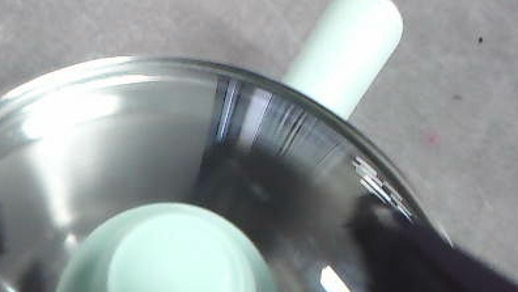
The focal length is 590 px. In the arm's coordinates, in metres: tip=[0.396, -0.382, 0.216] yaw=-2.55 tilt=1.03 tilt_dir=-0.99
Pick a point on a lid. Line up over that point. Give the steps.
Lid: at (94, 140)
Going straight down, the gripper lands at: (183, 215)
Error right in the image ≈ -0.024 m
Error up in the image ≈ 0.036 m
Image right, in the arm's axes = (cos(yaw), sin(yaw)) = (cos(-2.55), sin(-2.55)) = (-0.830, -0.558)
Image up, in the arm's axes = (-sin(yaw), cos(yaw)) = (0.558, -0.830)
Move = error right · image right + error up · image up = -0.024 · (-0.830, -0.558) + 0.036 · (0.558, -0.830) = (0.040, -0.016) m
New position = tip + move = (0.396, -0.382) + (0.040, -0.016) = (0.436, -0.398) m
Distance to move = √(0.040² + (-0.016)²) = 0.043 m
Lined up before the move (within 0.02 m)? 0.043 ≥ 0.02, so no
